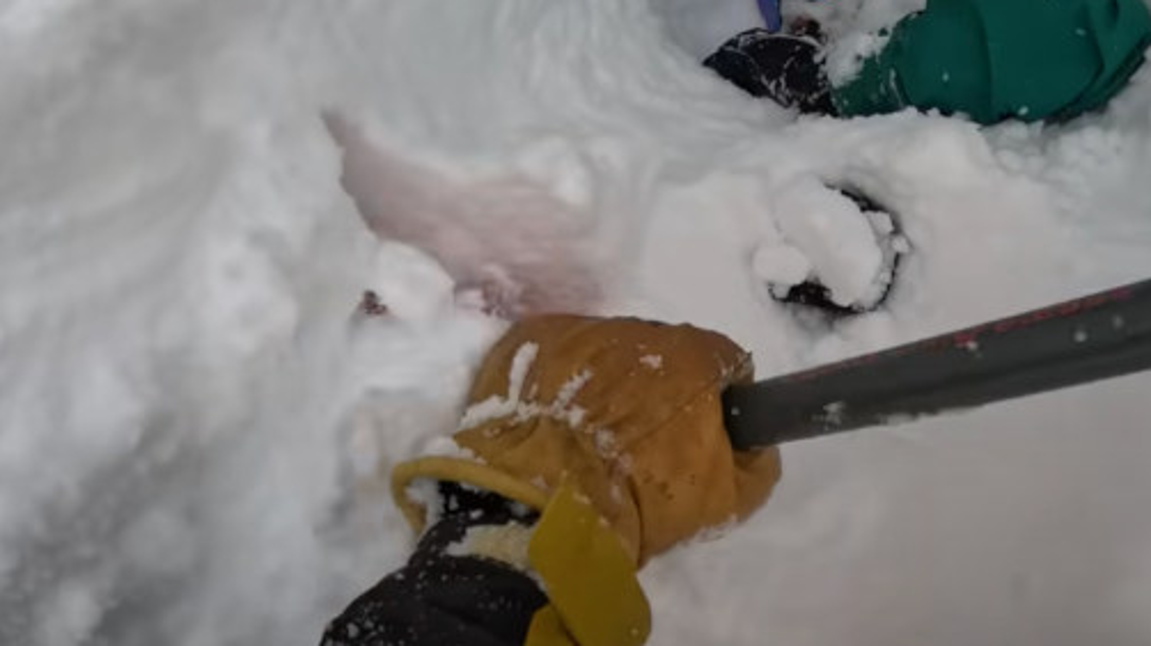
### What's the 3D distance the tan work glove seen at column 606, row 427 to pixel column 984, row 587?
22.6 centimetres

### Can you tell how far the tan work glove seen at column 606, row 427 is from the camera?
71.6 centimetres

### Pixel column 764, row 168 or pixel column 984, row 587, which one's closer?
pixel column 984, row 587

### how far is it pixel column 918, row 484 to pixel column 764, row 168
20.8 centimetres

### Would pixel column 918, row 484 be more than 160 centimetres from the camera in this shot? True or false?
false

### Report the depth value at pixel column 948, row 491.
86.1 centimetres

